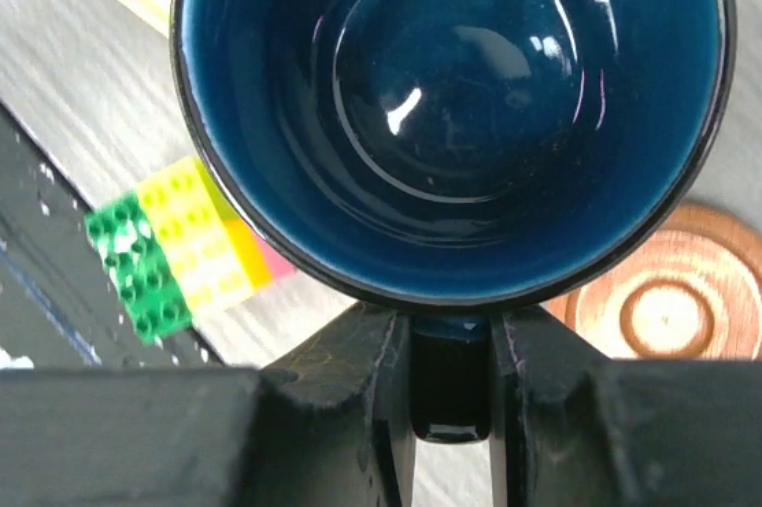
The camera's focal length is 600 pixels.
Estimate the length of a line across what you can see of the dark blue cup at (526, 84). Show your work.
Actual span: about 9.0 cm
Edges: (178, 84), (727, 84)
Span in the image = 727 - 178 = 549 px
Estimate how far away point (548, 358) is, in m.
0.08
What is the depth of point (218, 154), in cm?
9.7
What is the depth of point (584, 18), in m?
0.13
